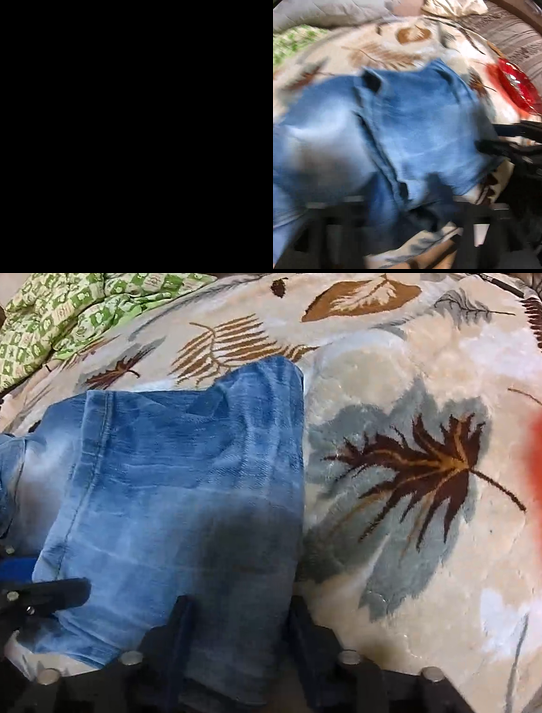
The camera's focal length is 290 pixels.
Less than 0.2 m between the lens and the spot at pixel (413, 575)? Answer yes or no.
yes
Which is the more faraway one, the leaf blanket seen at (419, 479) or the green checked cloth seen at (69, 305)?
green checked cloth
How far is the spot at pixel (360, 575) from where the picture was taken in metres? Round it. Leave out the unit.
0.12
distance camera the spot at pixel (134, 683)
Answer in metres. Round it. Leave out the unit.
0.06
Find the depth of the blue jeans seen at (176, 487). Answer in metres. Round it. Leave out the unit.
0.13
how far away is the spot at pixel (34, 519) from the camera in this shot
Answer in metres. Round it. Leave out the unit.
0.17
How far away from the viewer does the spot at pixel (408, 434) sit in metres? Round it. Leave out the unit.
0.15
